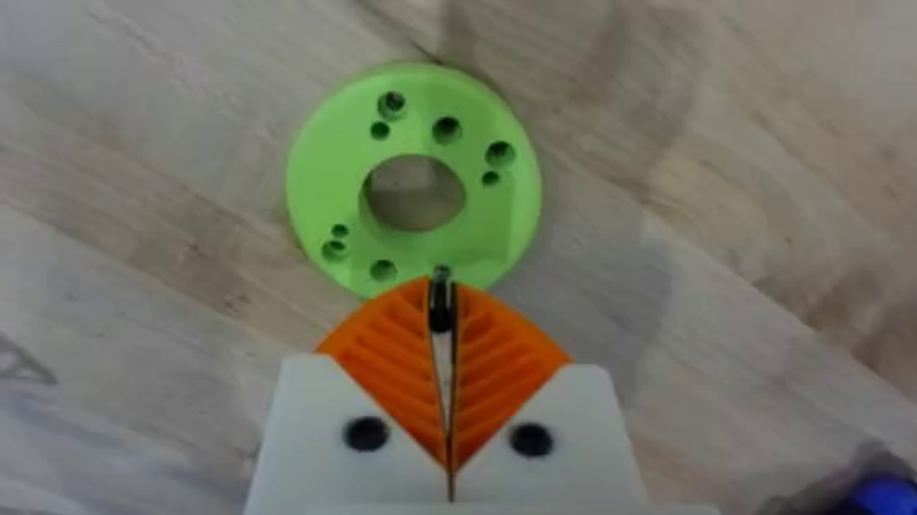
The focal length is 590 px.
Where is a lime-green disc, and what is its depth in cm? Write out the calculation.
Pixel: (319, 171)
Endpoints: (285, 188), (538, 167)
Size in the image = sqrt((538 - 285)^2 + (188 - 167)^2) = 254 px
Physical size: about 8.6 cm
Depth = focal length * physical size / size in the image = 590 * 8.6 / 254 = 20.0 cm
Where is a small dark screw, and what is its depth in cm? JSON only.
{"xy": [439, 306], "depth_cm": 18.4}
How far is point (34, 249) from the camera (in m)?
0.237
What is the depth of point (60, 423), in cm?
28.8
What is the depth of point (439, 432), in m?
0.151
